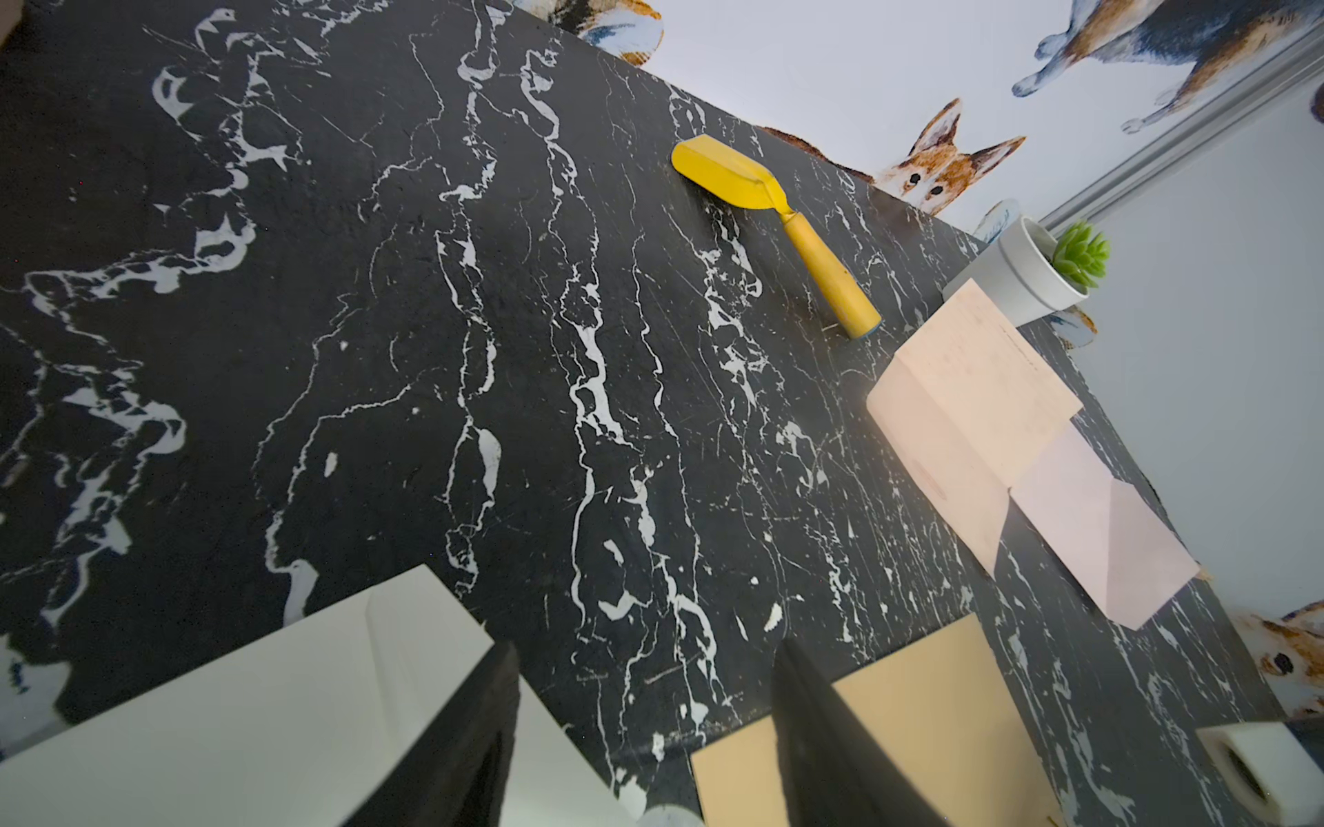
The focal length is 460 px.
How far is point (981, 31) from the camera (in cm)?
44.2
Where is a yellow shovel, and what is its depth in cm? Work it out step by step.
Pixel: (733, 176)
Edges: (690, 139), (880, 321)
Size in pixels = √((880 − 690)² + (321 − 139)²) = 263 px
Real size ≈ 19.3 cm
Distance = focal length × real size ÷ size in pixels = 460 × 19.3 ÷ 263 = 33.8 cm
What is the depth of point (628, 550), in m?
0.20
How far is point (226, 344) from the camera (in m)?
0.16
